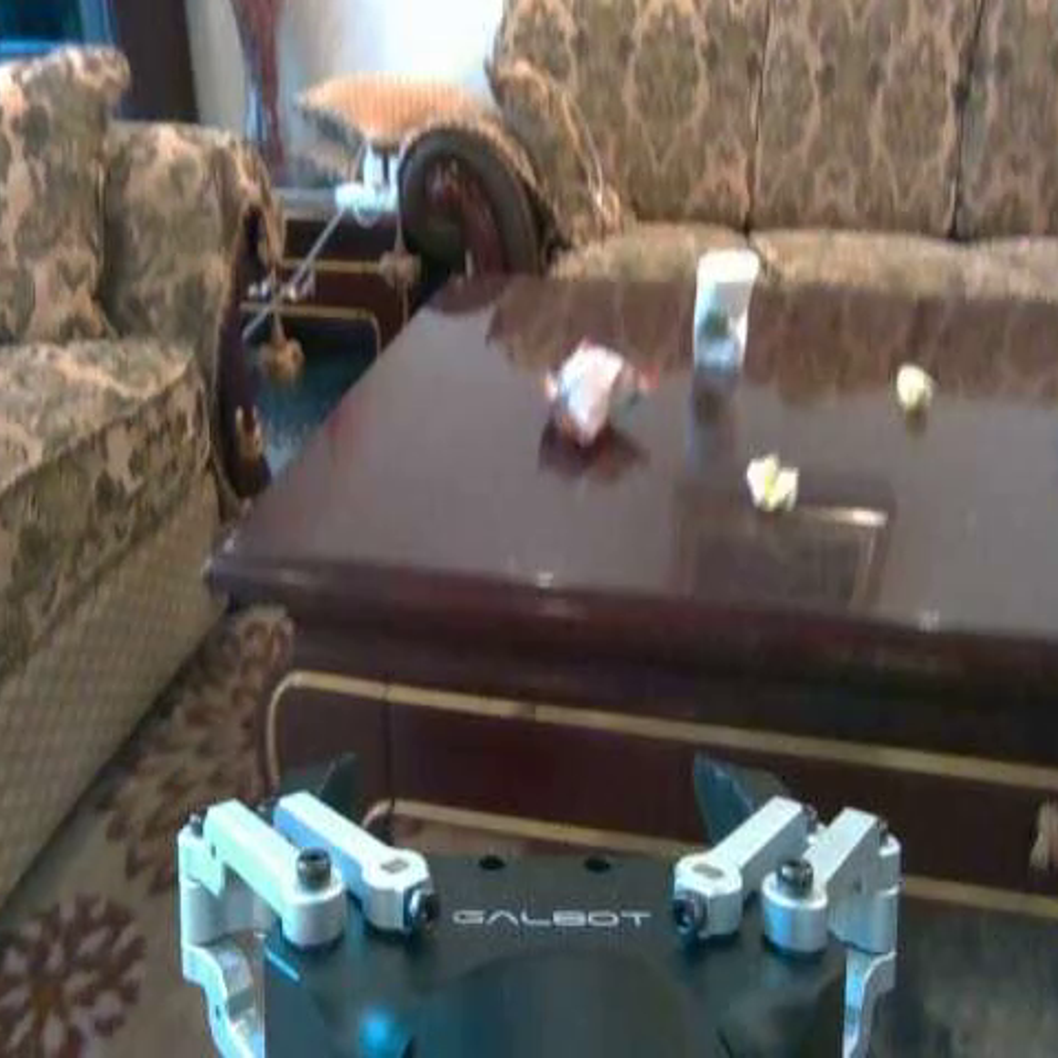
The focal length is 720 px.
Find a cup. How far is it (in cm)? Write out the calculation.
Position in the image: (730, 274)
Endpoints: (694, 307), (747, 311)
Apparent size = √((747 − 694)² + (311 − 307)²) = 53 px
True size ≈ 5.7 cm
Depth = focal length × true size ÷ apparent size = 720 × 5.7 ÷ 53 = 77.4 cm
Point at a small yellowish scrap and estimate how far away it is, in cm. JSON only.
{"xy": [774, 483], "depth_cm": 56.5}
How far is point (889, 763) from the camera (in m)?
0.487
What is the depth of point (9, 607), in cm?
78.3
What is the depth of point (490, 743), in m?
0.559
